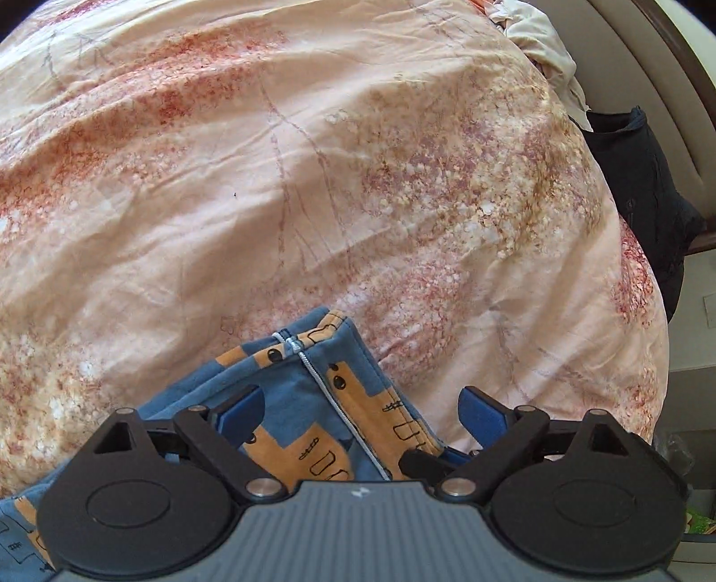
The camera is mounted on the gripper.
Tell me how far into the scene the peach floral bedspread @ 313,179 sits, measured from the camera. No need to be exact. 19 centimeters
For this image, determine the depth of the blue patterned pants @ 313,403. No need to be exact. 17 centimeters
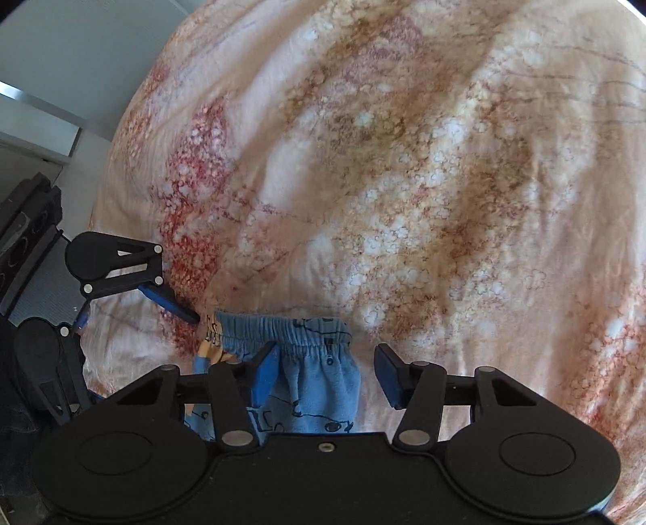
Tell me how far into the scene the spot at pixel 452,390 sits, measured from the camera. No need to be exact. 9 centimeters
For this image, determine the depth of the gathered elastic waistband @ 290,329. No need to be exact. 14 centimeters
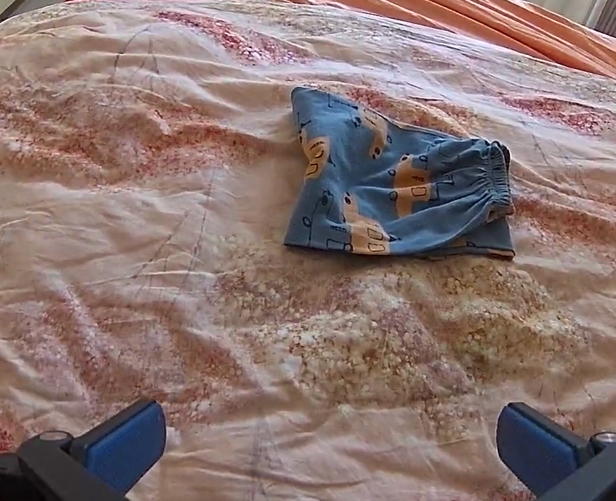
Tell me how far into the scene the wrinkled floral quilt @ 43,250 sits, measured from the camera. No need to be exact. 39 centimeters
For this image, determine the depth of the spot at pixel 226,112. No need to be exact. 57 centimeters
